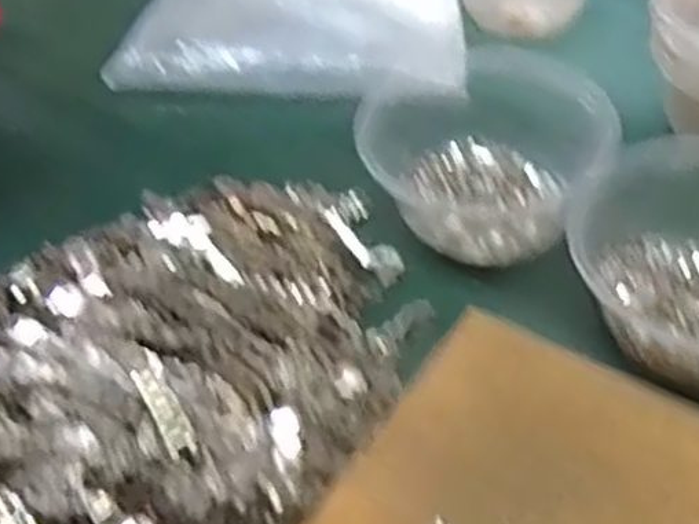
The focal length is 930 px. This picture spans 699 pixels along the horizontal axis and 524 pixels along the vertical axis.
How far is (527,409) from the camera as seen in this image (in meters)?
0.42

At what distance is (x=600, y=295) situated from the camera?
419mm

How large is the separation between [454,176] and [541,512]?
215 mm

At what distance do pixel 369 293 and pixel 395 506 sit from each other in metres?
0.13

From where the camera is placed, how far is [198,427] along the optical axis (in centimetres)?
40.1

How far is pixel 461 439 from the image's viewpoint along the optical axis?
16.20 inches

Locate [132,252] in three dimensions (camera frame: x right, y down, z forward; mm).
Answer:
(-99, -5, 444)

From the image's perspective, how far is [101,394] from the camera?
0.40 m

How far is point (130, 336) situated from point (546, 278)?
0.22m

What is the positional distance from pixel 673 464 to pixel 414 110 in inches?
9.91

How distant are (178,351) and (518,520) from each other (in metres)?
0.16

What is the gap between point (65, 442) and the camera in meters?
0.41

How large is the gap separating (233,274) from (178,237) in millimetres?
35

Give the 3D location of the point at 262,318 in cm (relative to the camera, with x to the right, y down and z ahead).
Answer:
(-3.9, 2.6, 44.0)

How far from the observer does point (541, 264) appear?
1.650 ft

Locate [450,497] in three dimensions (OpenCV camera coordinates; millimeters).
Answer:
(43, 97, 391)

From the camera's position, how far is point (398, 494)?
0.39m

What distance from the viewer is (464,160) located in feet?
1.79
